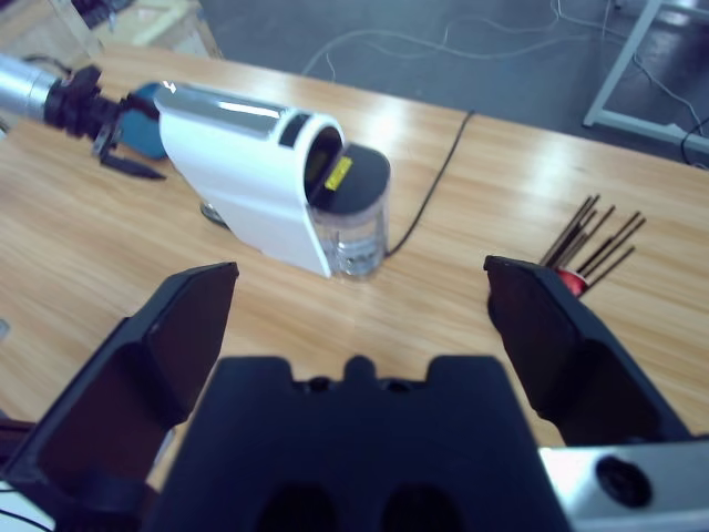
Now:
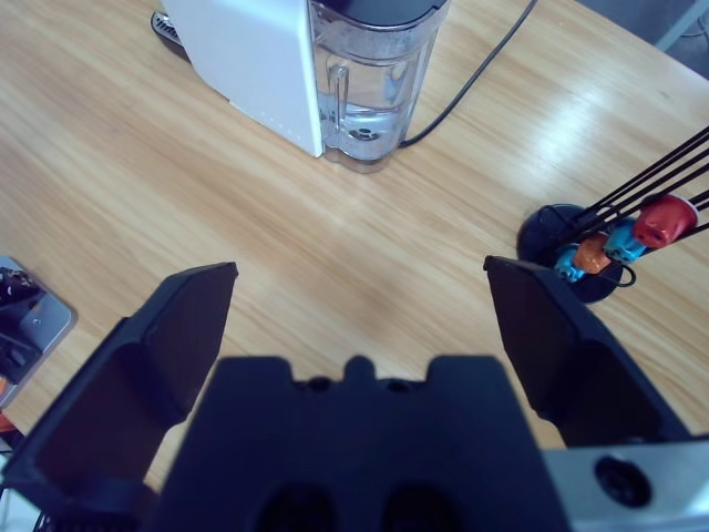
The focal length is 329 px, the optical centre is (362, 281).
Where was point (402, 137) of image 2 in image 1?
[385, 250]
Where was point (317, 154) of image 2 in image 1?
[328, 276]
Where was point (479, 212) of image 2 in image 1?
[454, 292]
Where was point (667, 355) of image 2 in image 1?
hidden
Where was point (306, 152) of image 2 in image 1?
[321, 276]
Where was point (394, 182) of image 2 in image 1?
[387, 283]
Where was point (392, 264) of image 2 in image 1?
[397, 345]
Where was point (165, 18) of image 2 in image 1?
[209, 204]
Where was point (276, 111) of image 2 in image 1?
[295, 255]
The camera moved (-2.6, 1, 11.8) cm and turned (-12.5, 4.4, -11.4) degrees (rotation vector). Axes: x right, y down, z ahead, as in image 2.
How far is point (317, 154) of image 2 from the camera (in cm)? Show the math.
Same point in image 1: (328, 276)
Lens distortion: small
Without the rotation = (328, 276) rotated by (12.5, -4.4, 11.4) degrees = (310, 193)
Shift in y = 193 - 154 = 39 px
Pixels from centre = 193 - 281 = -88 px
Depth = (focal length * move down - pixels from centre * move ahead) / shift = (329 * 1 - (-88) * 11.8) / 39 = (329 - (-1038.4)) / 39 = 1367.4 / 39 = 35.1 cm
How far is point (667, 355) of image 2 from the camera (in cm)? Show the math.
Same point in image 1: hidden, so can't triangulate
Depth by eye ~ 33.0 cm
